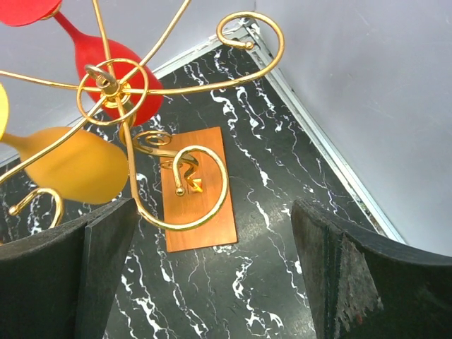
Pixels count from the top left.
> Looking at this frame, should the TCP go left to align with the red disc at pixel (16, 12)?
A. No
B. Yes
B
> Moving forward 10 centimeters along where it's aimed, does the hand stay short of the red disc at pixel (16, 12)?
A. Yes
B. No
A
